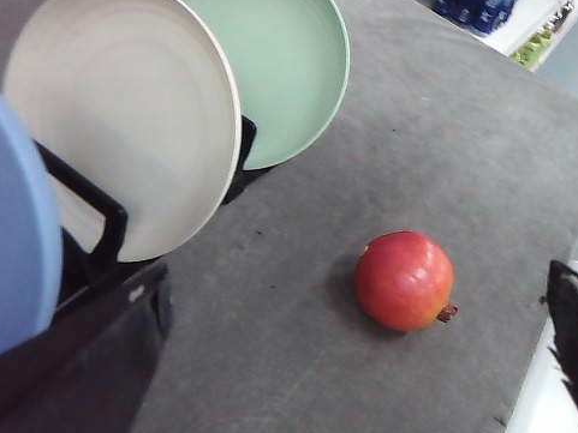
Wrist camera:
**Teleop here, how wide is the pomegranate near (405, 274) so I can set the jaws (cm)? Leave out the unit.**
8.2

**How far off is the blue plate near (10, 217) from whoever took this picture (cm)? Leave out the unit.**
29.1

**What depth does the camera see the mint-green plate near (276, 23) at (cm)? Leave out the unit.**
53.0

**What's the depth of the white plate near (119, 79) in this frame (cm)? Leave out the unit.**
42.1

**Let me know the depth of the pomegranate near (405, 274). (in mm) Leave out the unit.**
431

